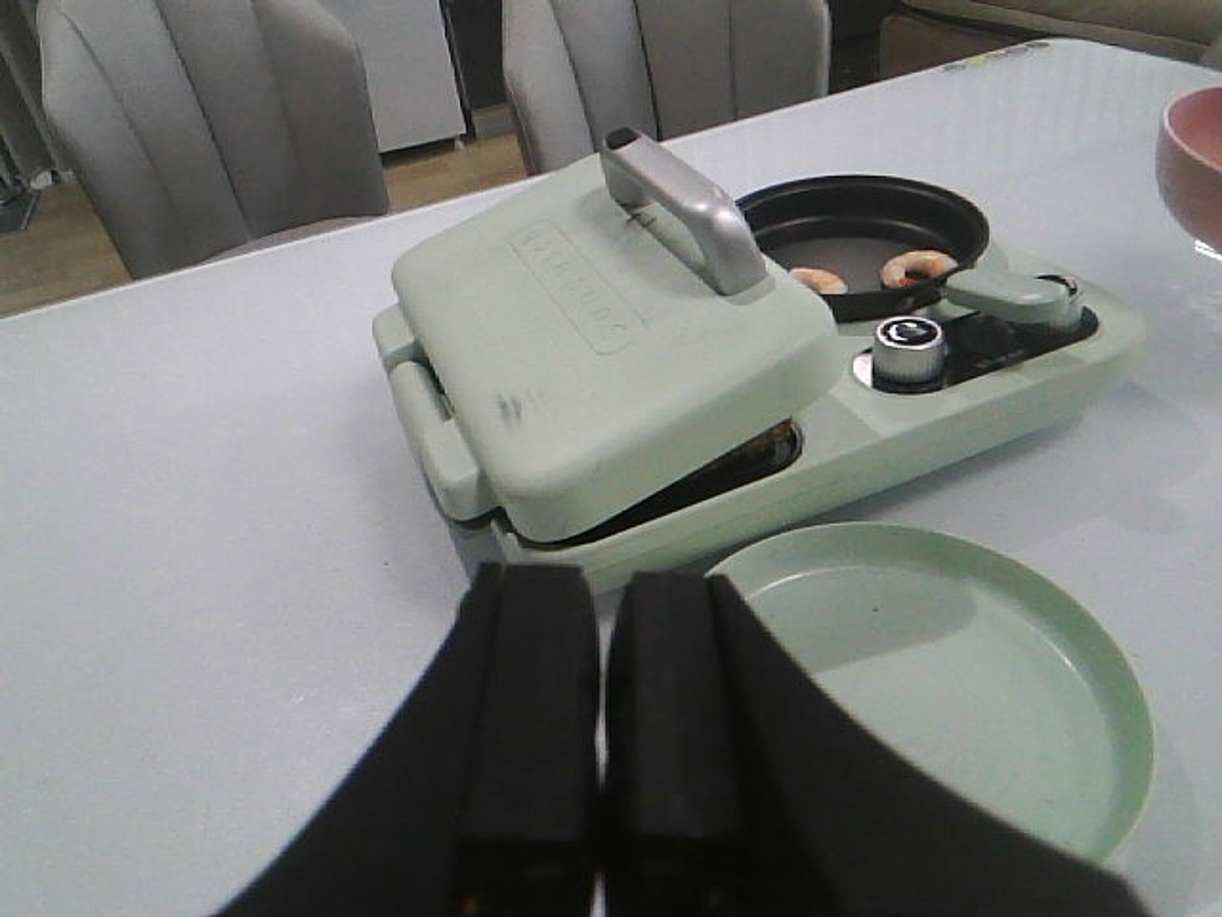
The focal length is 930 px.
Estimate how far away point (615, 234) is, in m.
0.489
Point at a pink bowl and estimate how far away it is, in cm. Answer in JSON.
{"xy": [1190, 138], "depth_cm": 49.2}
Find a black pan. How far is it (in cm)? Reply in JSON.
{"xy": [842, 224], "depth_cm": 62.0}
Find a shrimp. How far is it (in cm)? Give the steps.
Location: (919, 266)
Edge pixels: (880, 277), (947, 256)
Size in pixels = sqrt((947 - 880)**2 + (277 - 256)**2) = 70 px
Real size ~ 4.0 cm
Distance from the camera = focal length * real size / size in pixels = 930 * 4.0 / 70 = 53.1 cm
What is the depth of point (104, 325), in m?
0.760
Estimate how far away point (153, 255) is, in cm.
150.5
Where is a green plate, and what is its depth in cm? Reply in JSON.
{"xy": [957, 654], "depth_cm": 39.0}
